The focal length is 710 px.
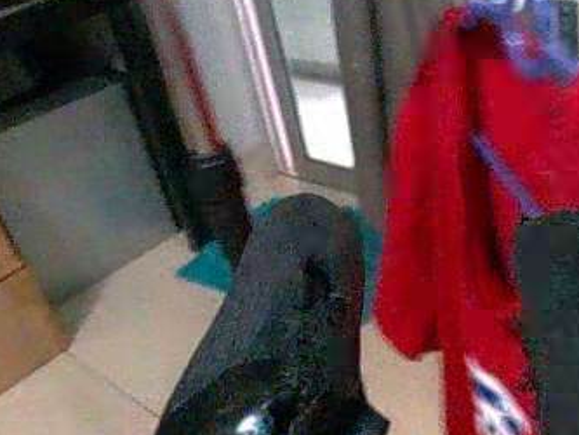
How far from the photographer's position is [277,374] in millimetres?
66

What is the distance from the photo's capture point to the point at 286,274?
7.7 cm

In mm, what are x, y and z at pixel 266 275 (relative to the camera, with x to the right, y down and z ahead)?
(-2, 6, 78)

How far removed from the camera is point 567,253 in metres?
0.08

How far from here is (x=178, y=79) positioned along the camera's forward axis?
0.46 m

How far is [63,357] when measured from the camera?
137.0 centimetres

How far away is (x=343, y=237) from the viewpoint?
3.41 inches

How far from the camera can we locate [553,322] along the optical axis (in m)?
0.08

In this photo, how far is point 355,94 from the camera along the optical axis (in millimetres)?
1154

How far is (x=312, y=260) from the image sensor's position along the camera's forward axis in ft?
0.26
